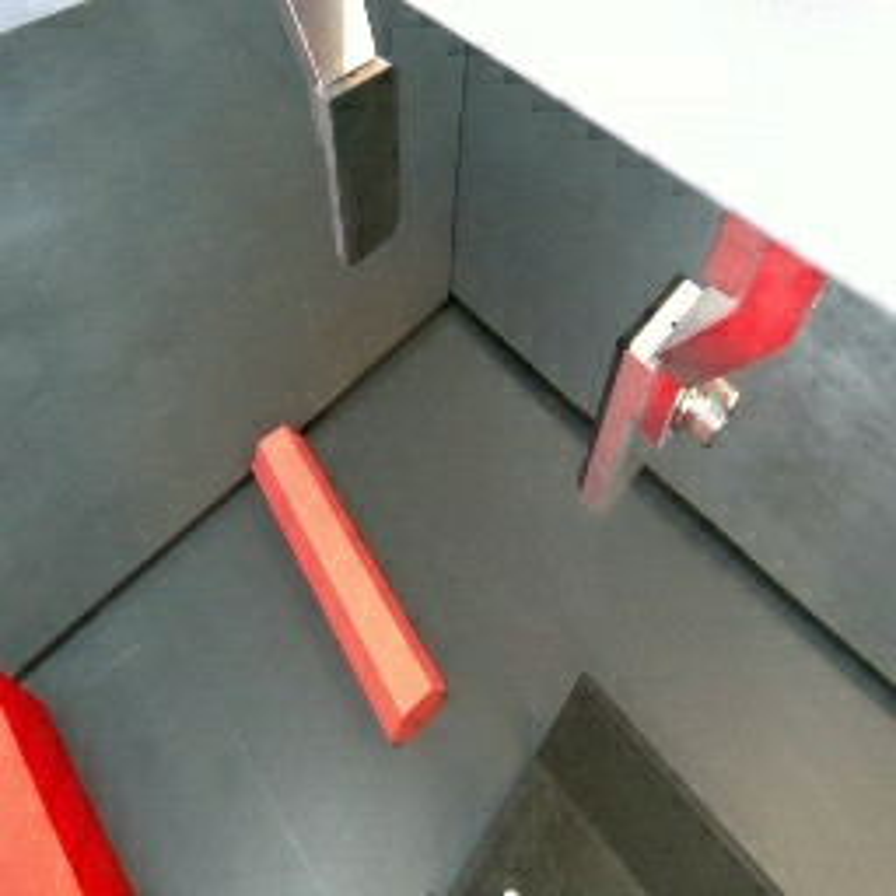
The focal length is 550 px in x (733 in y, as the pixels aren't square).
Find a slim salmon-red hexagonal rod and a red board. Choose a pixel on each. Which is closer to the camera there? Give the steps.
Slim salmon-red hexagonal rod: at (393, 666), depth ≈ 26.0 cm
Red board: at (54, 841), depth ≈ 20.8 cm
Comparison: 20.8 < 26.0
Closer to the camera: red board
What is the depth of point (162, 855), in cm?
25.0
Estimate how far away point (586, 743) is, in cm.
25.0
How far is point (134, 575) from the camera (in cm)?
31.4
